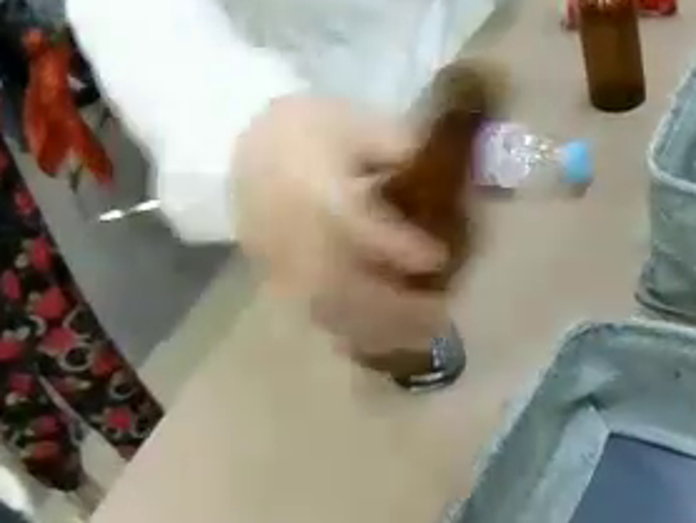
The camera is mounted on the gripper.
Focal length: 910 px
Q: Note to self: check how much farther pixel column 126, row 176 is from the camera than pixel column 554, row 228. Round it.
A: ~85 inches
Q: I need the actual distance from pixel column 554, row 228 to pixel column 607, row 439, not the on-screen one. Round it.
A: ~9 inches
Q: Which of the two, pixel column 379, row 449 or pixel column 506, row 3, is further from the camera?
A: Pixel column 506, row 3
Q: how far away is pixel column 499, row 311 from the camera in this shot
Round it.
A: ~26 inches
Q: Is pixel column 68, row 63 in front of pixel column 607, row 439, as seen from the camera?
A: No
